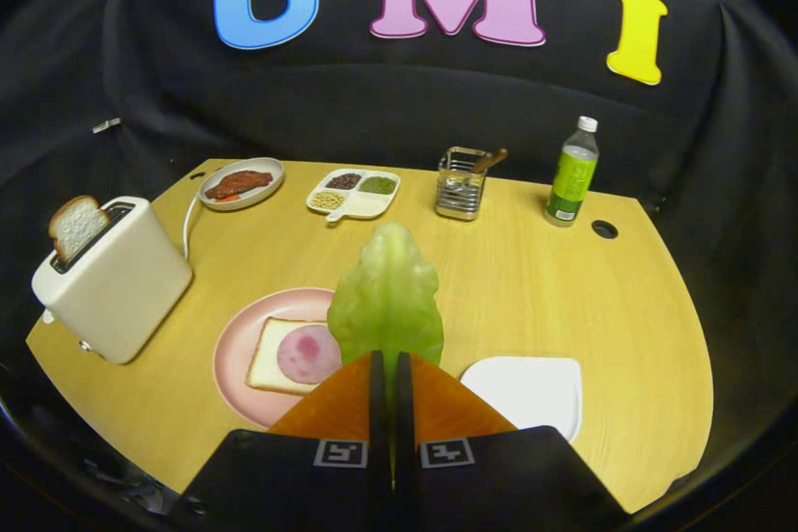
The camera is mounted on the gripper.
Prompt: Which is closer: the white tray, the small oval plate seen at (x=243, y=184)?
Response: The white tray is nearer the lens.

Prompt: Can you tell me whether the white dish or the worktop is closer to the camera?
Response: Going with the worktop.

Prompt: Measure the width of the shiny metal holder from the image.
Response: Best guess: 7.8 cm.

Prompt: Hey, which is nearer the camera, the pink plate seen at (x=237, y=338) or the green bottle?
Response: The pink plate is closest.

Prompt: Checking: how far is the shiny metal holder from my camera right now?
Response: Around 49.7 cm.

